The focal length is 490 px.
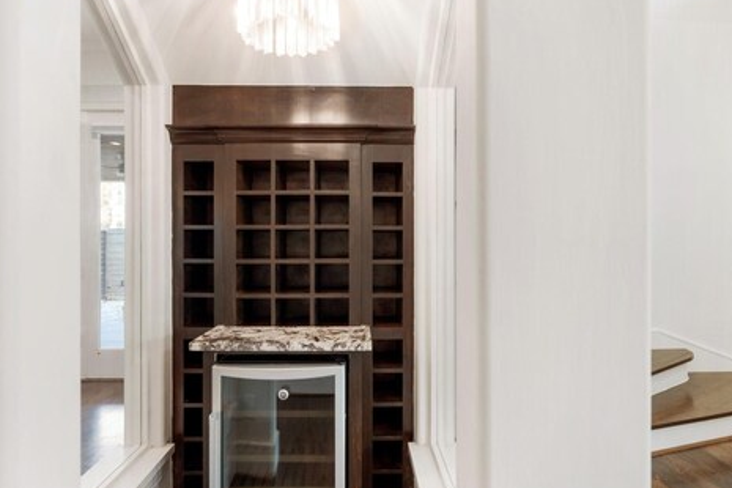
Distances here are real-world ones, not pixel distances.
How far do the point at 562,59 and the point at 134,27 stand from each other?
77.1 inches

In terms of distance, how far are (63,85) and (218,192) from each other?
1811mm

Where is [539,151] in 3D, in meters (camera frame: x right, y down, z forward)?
(0.23, -0.12, 0.66)

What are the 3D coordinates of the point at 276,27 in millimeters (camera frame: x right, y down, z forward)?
(-300, -723, 1628)

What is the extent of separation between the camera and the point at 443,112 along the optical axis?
238cm

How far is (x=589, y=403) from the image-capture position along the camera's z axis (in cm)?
67

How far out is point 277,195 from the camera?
2544 millimetres

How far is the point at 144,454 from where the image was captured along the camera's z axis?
227 cm

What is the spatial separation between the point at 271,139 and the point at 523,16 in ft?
6.34

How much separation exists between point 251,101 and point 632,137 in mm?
2069

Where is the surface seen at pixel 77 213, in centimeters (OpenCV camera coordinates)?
(-40, -4, 68)

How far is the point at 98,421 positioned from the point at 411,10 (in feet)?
9.37

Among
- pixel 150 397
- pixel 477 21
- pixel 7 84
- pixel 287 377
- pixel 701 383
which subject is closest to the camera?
pixel 7 84

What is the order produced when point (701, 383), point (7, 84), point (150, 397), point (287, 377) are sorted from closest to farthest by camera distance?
point (7, 84)
point (287, 377)
point (150, 397)
point (701, 383)

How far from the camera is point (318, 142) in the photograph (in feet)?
8.05

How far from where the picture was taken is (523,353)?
0.66 meters

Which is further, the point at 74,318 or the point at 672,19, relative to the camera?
the point at 672,19

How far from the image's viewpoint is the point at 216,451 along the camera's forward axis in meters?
1.94

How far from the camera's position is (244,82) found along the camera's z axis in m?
2.41

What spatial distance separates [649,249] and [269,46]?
140 centimetres

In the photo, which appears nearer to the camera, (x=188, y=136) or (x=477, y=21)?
(x=477, y=21)

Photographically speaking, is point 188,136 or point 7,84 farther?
point 188,136

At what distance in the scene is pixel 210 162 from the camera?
253 centimetres
